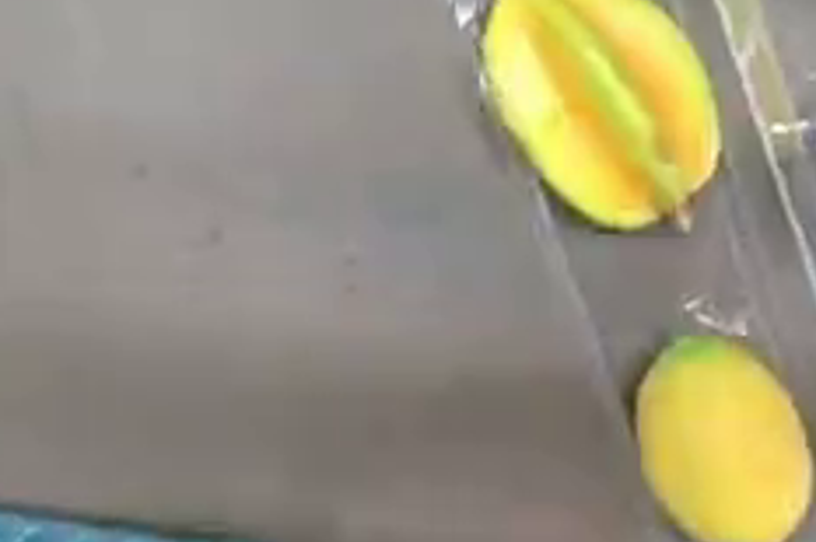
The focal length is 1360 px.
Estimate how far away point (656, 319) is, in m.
0.55
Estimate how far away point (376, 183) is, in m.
0.54
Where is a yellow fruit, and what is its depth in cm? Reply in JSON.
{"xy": [600, 89], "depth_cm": 47.0}
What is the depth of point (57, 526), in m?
0.55
